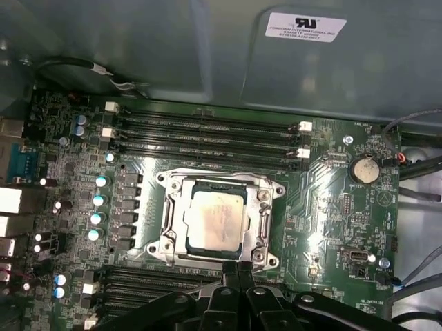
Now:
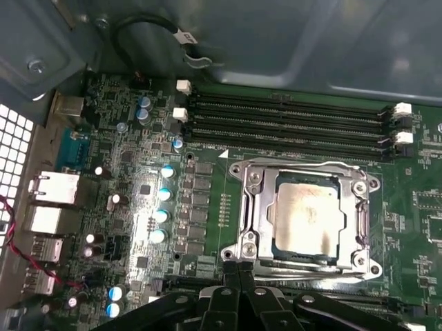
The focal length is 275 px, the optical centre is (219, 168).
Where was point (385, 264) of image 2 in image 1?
[283, 257]
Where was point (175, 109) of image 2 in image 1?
[104, 129]
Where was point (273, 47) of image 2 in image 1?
[182, 77]
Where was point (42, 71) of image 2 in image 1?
out of view
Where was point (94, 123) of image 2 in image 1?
[39, 138]
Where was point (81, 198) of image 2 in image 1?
[27, 207]
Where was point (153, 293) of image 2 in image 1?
[92, 279]
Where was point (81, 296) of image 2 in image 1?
[35, 281]
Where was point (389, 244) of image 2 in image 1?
[288, 241]
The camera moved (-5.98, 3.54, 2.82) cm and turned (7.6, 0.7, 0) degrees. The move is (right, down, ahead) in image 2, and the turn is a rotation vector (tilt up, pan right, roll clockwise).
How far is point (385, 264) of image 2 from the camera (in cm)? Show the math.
Match in image 1: (283, 257)
Lens distortion: small
Without the rotation = (283, 257) rotated by (-7.6, -0.7, 0) degrees = (283, 299)
Shift in x = 283 − 385 = -102 px
Pixels from centre = 283 − 219 = 64 px
Depth = (focal length × move right − pixels from centre × move ahead) ÷ shift = (275 × (-5.98) − 64 × 2.82) ÷ (-102) = (-1644.5 − 180.48) ÷ (-102) = -1824.98 ÷ (-102) = 17.9 cm
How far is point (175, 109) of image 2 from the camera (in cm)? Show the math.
Match in image 1: (104, 129)
Lens distortion: small
Without the rotation = (104, 129) rotated by (-7.6, -0.7, 0) degrees = (101, 166)
Shift in x = 101 − 175 = -74 px
Pixels from centre = 101 − 219 = -118 px
Depth = (focal length × move right − pixels from centre × move ahead) ÷ shift = (275 × (-5.98) − (-118) × 2.82) ÷ (-74) = (-1644.5 − (-332.76)) ÷ (-74) = -1311.74 ÷ (-74) = 17.7 cm
